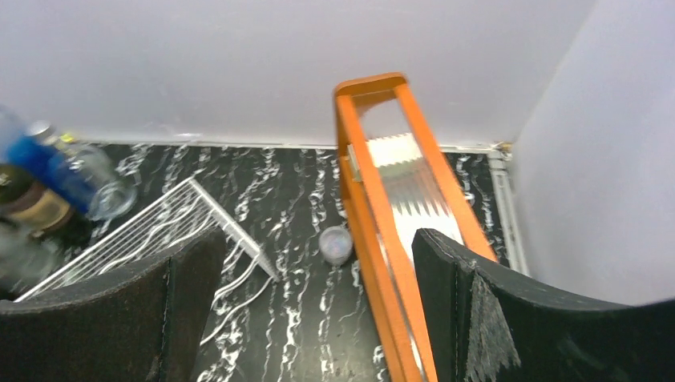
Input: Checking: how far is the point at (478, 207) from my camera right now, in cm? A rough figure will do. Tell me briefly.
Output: Measured from the camera, the point at (478, 207) is 72 centimeters away.
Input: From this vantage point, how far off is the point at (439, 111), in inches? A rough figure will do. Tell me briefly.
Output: The point at (439, 111) has a depth from the camera of 29 inches.
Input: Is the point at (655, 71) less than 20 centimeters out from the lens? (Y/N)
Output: N.
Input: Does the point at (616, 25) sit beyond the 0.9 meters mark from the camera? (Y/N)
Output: N.
